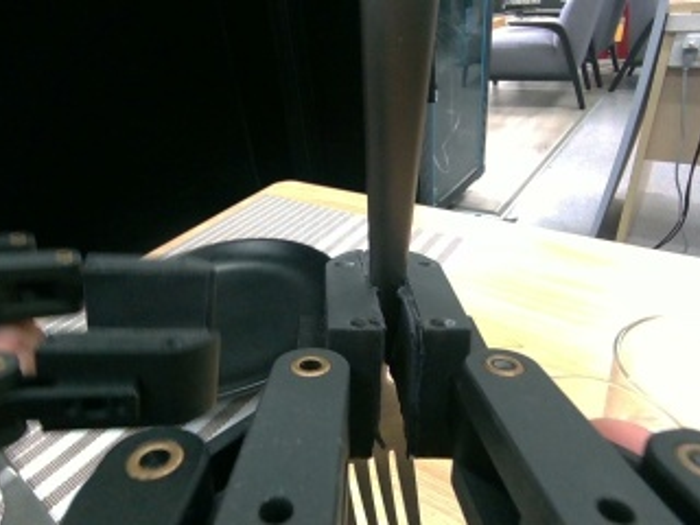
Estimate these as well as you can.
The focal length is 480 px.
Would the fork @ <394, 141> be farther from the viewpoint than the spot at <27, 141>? no
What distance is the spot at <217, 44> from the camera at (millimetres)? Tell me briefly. Maybe 1295 millimeters.
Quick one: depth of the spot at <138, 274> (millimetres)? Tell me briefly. It's about 146 millimeters away.
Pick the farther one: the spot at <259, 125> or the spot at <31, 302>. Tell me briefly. That's the spot at <259, 125>.
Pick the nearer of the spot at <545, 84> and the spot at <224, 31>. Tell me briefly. That's the spot at <224, 31>.
